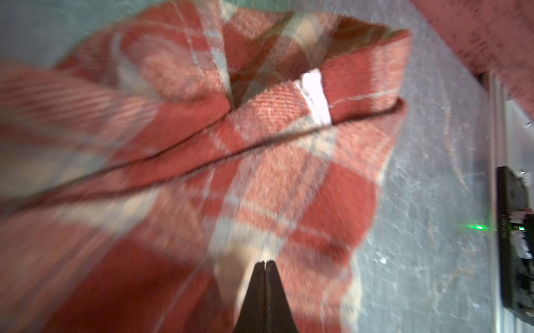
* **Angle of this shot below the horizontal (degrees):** 64
